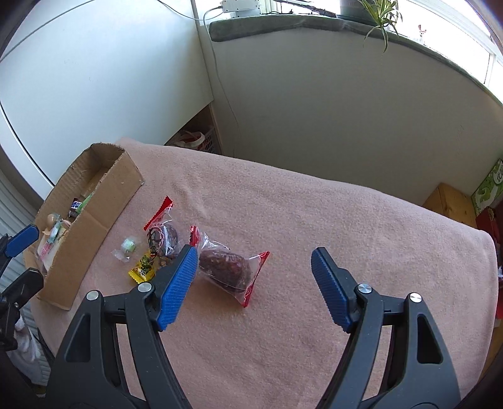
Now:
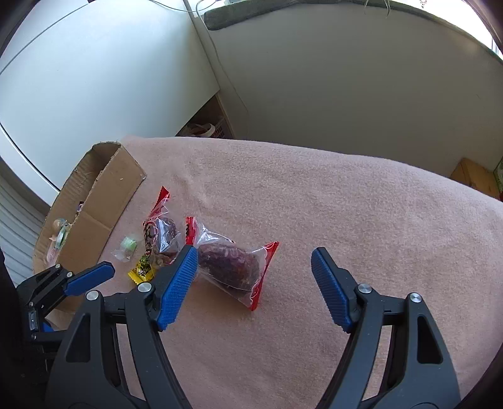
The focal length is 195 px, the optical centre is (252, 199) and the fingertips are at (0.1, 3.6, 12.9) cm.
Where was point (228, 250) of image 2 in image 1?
[229, 256]
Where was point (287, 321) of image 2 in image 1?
[273, 317]
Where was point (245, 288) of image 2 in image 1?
[241, 288]
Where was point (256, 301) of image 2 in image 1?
[248, 299]
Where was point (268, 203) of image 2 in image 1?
[259, 218]
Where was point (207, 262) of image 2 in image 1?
[210, 265]
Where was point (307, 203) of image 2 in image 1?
[292, 221]
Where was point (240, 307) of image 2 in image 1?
[234, 304]
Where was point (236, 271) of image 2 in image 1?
[235, 273]
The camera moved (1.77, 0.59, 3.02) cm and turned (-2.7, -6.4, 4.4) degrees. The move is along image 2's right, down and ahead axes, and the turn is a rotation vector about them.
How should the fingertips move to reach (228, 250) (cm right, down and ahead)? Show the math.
Match in image 1: (229, 256)
Lens distortion: small
Corrected for the turn = (229, 256) rotated by (2.7, 6.4, -4.4) degrees = (255, 247)
Disparity in x = 255 - 228 = 27 px
Pixels from centre = 255 - 252 = 3 px
Depth = (focal length * move right - pixels from centre * move ahead) / disparity = (195 * 1.77 - 3 * 3.02) / 27 = (345.15 - 9.06) / 27 = 336.09 / 27 = 12.4 cm
Right of the camera ≈ -1.5 cm
Down from the camera ≈ 3.4 cm
Offset = (right, down, depth) - fingertips = (-1.5, 3.4, 12.4) - (0.1, 3.6, 12.9) = (-1.6, -0.2, -0.5) cm
Between the fingers? yes
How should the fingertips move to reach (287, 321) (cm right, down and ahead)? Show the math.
Match in image 1: (273, 317)
Lens distortion: noticeable, but triangulation still works here
Corrected for the turn = (273, 317) rotated by (2.7, 6.4, -4.4) degrees = (303, 304)
Disparity in y = 304 - 321 = -17 px
Pixels from centre = 304 - 199 = 105 px
Depth = (focal length * move down - pixels from centre * move ahead) / disparity = (195 * 0.59 - 105 * 3.02) / (-17) = (115.05 - 317.1) / (-17) = -202.05 / (-17) = 11.9 cm
Right of the camera ≈ 2.6 cm
Down from the camera ≈ 8.9 cm
Offset = (right, down, depth) - fingertips = (2.6, 8.9, 11.9) - (0.1, 3.6, 12.9) = (2.5, 5.3, -1.0) cm
Between the fingers? no
